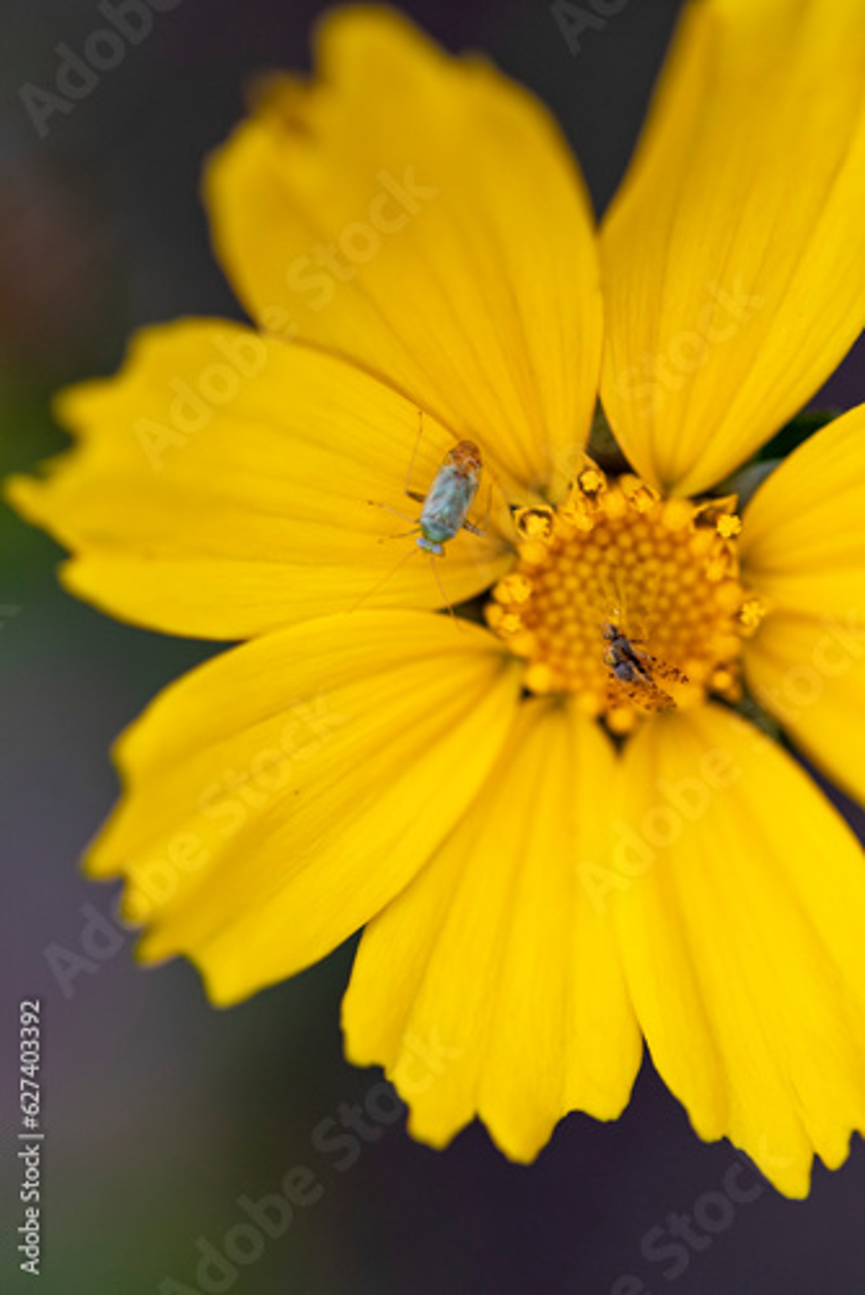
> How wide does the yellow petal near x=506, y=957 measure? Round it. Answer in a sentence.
Width-wise, the yellow petal near x=506, y=957 comes in at 1 cm.
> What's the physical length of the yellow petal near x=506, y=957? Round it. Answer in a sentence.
In the real world, the longest dimension of the yellow petal near x=506, y=957 is about 2 cm.
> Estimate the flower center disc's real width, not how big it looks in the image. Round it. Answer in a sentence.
For the flower center disc, the width is 1 cm.
